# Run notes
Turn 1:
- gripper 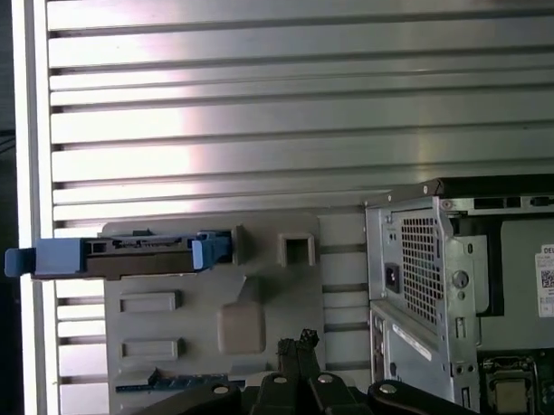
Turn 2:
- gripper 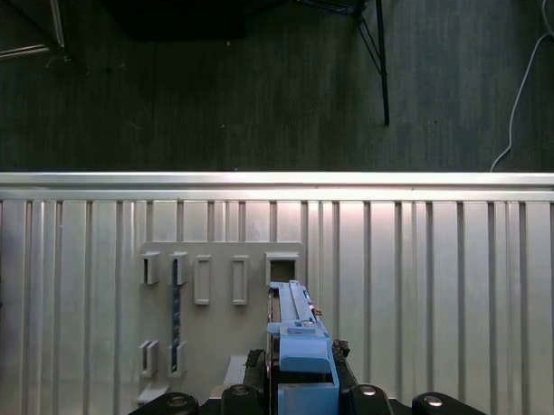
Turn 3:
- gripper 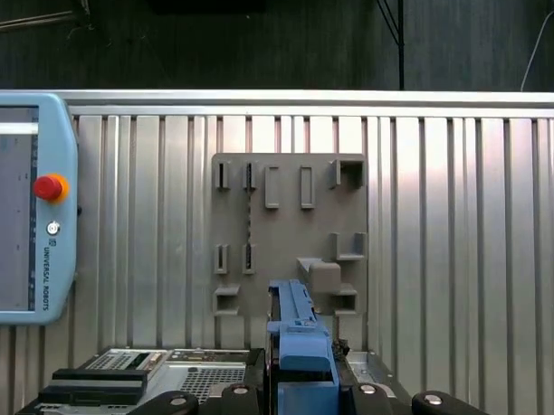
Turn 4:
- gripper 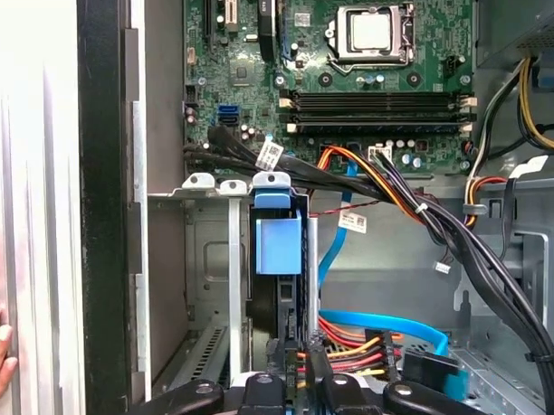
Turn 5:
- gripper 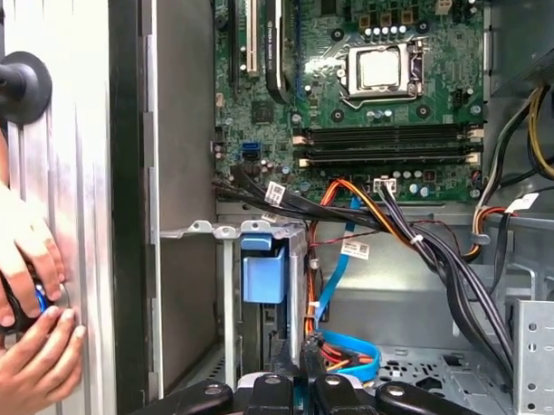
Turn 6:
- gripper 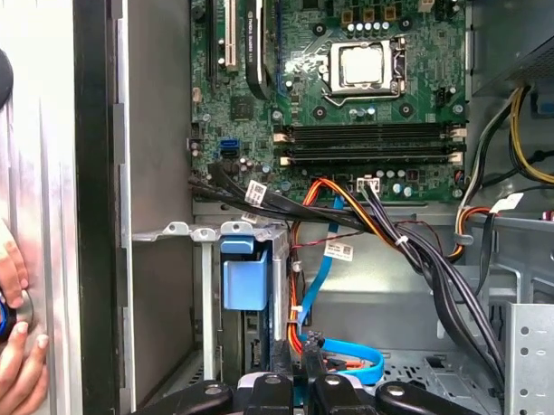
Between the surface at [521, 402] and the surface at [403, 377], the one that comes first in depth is the surface at [521, 402].
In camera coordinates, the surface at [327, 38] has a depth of 32.2 cm.
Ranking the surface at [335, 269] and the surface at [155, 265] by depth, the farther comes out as the surface at [335, 269].
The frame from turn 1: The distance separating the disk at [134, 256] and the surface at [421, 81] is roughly 32.7 cm.
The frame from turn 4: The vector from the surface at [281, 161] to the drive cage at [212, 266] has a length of 13.2 cm.
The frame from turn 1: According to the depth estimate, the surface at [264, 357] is 35.0 cm from the camera.
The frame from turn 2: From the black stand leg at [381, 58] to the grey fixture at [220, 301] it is 98.8 cm.
